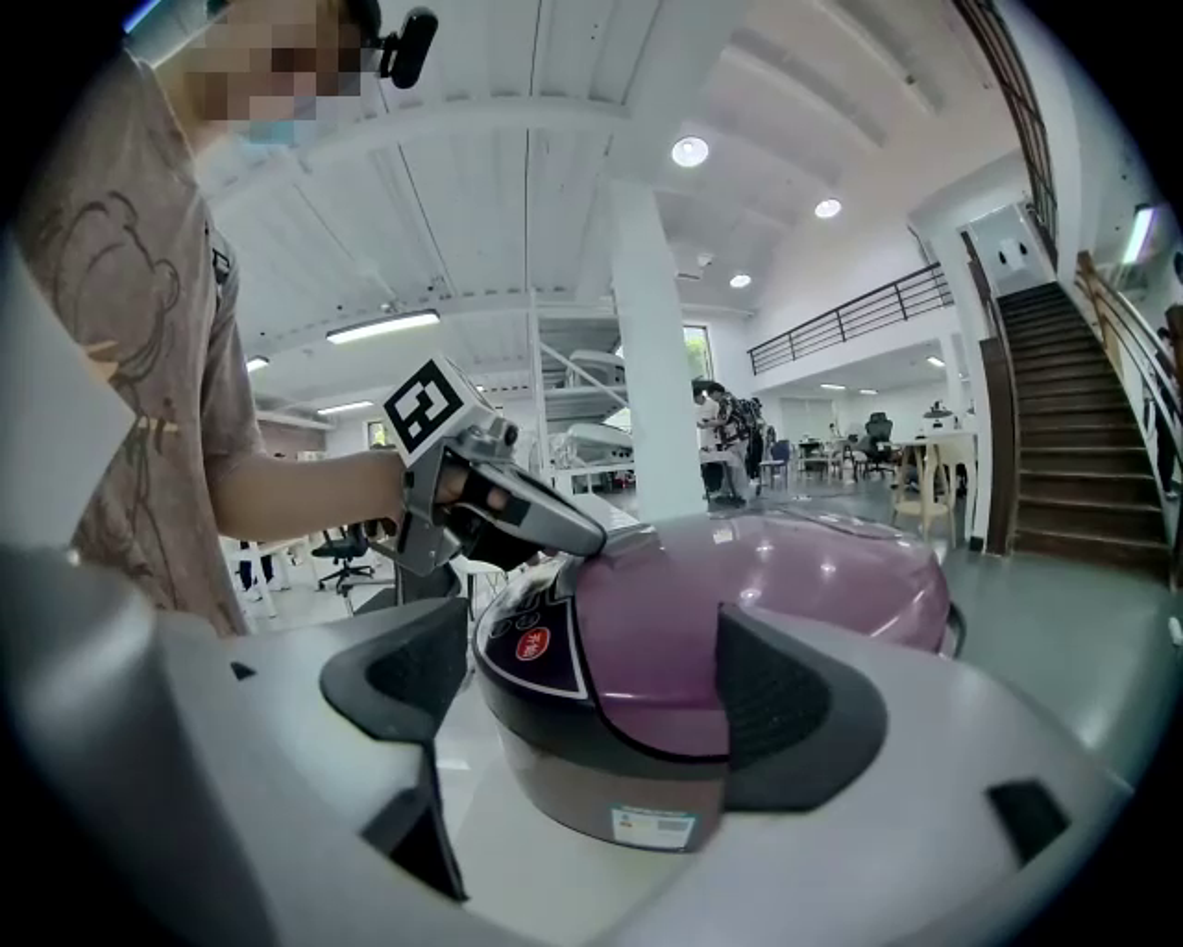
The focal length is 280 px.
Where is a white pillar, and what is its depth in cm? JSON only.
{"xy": [647, 300], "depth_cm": 123.4}
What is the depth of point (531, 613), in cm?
16.6
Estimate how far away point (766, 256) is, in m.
5.486
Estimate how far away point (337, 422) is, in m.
5.015
